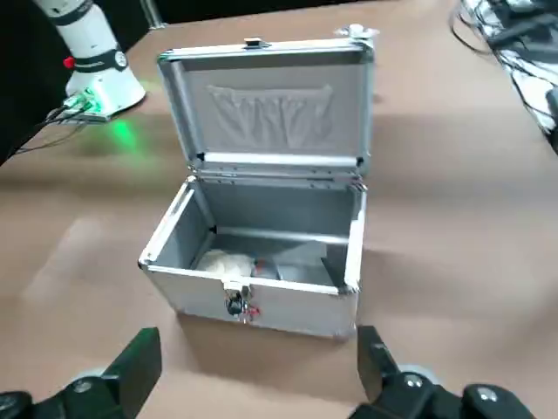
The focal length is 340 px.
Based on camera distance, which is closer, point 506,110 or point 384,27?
point 506,110

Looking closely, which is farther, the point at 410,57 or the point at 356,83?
the point at 410,57

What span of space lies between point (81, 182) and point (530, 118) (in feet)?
3.022

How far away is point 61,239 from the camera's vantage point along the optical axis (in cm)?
60.6

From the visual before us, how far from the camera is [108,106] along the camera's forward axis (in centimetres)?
88.3

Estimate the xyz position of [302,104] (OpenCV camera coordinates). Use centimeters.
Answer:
(2.6, -12.7, 40.2)

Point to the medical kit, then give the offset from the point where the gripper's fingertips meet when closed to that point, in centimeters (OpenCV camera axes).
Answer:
[261, 263], offset (-2.0, 2.2, 34.3)

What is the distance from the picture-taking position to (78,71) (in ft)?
2.782

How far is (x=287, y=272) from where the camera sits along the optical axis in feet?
1.576

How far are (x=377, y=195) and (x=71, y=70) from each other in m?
0.843

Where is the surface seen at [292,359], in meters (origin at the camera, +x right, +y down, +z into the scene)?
(0.015, 0.178, 0.405)

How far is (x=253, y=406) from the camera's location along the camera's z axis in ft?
1.232

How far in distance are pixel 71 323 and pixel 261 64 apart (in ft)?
1.457

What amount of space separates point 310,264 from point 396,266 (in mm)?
119

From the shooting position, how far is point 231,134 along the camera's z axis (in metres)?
0.456

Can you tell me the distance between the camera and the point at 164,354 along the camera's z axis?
43.2 centimetres

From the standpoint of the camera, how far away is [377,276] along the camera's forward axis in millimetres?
464

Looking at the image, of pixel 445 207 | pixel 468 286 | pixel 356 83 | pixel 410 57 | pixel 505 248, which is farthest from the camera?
pixel 410 57
